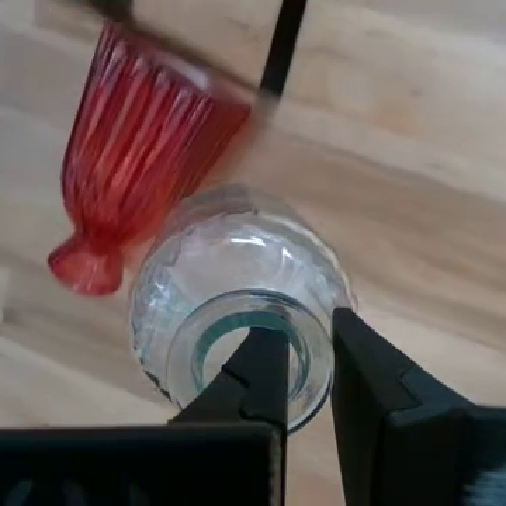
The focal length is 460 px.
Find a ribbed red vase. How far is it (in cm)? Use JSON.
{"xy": [162, 114], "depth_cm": 18.0}
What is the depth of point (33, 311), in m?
0.264
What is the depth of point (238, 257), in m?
0.108
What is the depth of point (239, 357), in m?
0.080
